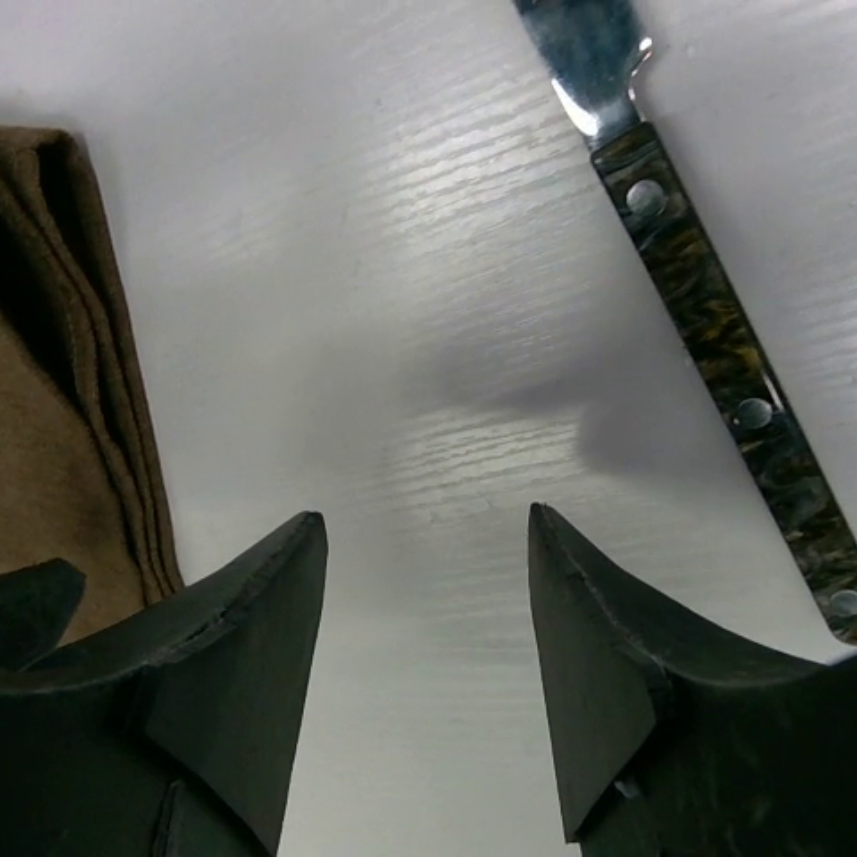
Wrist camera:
sideways move to the napkin seen at 0,357 - 5 inches to the left
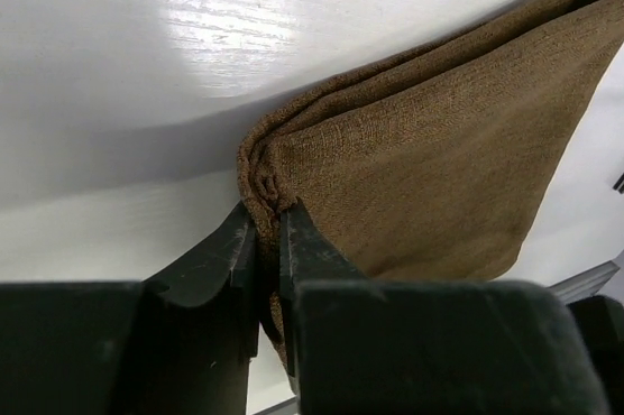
sideways move to the napkin seen at 444,149 - 3 inches to the right
